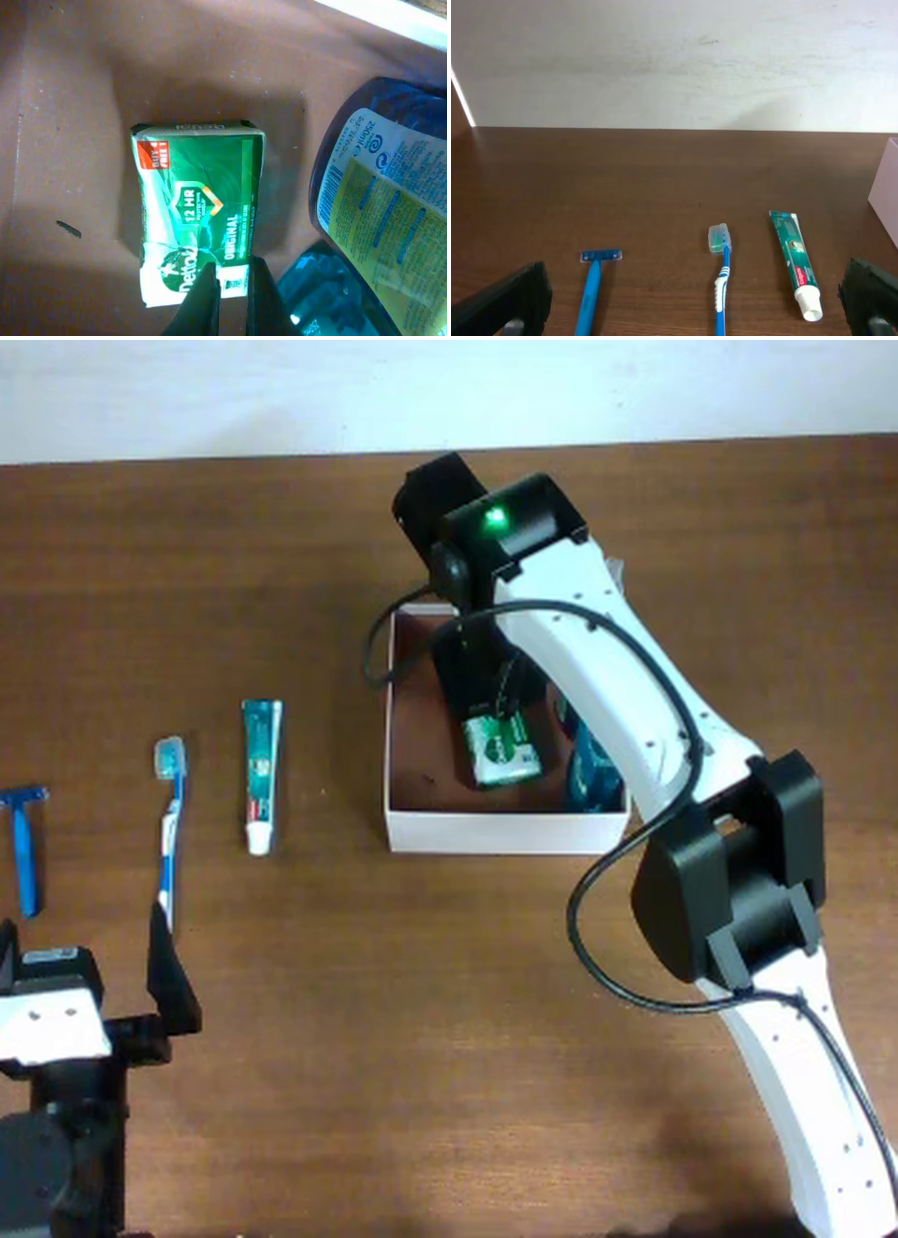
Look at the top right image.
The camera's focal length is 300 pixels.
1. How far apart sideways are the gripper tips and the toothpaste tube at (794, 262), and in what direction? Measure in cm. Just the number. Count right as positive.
9.4
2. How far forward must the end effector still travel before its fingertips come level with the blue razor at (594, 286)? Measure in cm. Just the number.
13.6
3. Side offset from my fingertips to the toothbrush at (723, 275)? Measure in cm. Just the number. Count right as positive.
2.4
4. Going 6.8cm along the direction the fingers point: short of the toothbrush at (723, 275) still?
Yep.
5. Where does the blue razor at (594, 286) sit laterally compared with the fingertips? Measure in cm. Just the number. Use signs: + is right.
-9.9
